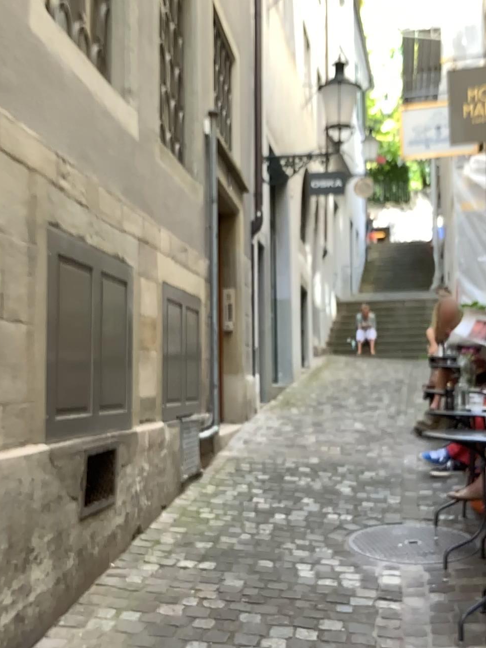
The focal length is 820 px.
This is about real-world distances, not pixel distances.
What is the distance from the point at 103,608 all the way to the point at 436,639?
4.31 feet

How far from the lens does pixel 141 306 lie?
458 centimetres

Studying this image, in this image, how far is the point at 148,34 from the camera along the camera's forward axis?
4.65m

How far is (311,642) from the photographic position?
3.07m

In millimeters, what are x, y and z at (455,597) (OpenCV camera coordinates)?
(891, 1147, 3476)

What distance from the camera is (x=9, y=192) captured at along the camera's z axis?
2943 millimetres

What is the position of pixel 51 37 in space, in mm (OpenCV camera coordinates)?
(-812, -1209, 3438)

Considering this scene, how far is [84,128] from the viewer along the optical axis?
378 cm

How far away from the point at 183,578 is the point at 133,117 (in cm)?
246

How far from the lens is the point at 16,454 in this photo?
9.56 ft

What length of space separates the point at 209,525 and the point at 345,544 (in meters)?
0.80

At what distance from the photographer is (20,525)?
2.92 m

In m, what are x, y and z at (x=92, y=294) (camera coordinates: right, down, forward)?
(-0.70, -0.13, 3.78)

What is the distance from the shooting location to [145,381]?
4662 millimetres

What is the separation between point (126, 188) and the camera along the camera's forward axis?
173 inches

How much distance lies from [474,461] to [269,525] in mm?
1176
